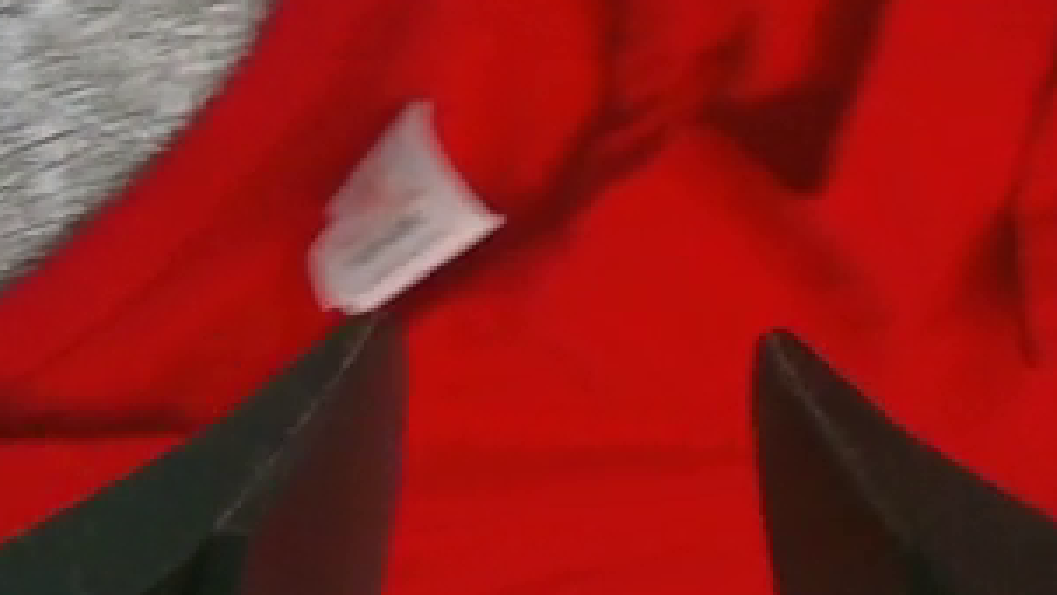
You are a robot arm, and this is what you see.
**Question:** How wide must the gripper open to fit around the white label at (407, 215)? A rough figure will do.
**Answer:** roughly 2 centimeters

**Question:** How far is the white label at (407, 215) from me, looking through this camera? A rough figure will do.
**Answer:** Roughly 20 centimeters from the viewpoint.

